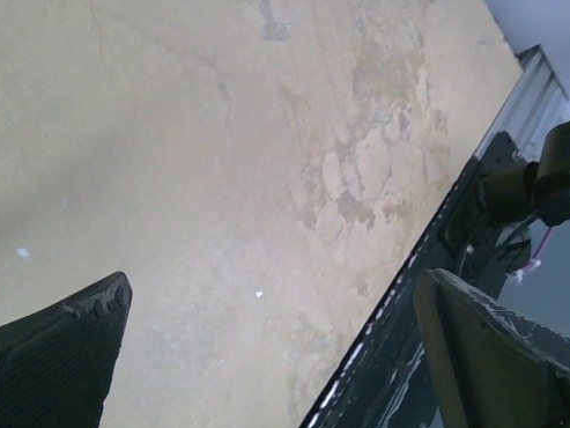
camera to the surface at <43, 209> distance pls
It's 31.0 centimetres away.
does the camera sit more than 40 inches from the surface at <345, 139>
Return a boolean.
False
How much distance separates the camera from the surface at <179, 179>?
It's 36.4 centimetres away.
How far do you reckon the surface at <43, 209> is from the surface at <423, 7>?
Roughly 47.2 centimetres in a straight line.
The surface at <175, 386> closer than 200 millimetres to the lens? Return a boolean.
False
